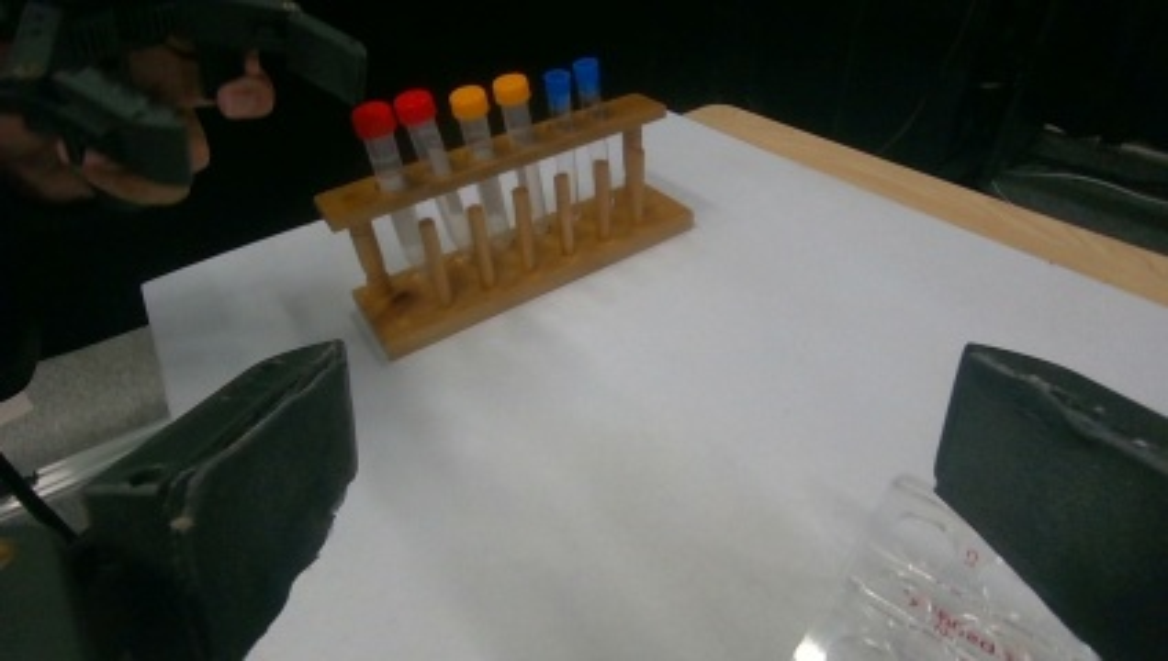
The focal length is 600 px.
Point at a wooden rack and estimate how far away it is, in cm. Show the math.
Location: (431, 298)
Edges: (365, 273), (643, 158)
Size in the image = sqrt((643 - 365)^2 + (273 - 158)^2) = 301 px
Physical size ≈ 20.3 cm
Distance from the camera = focal length * physical size / size in the image = 600 * 20.3 / 301 = 40.5 cm
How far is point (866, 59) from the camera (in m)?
1.381
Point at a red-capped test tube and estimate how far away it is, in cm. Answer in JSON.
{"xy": [376, 125], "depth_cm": 31.5}
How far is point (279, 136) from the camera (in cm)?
108.3
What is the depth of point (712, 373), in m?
0.335
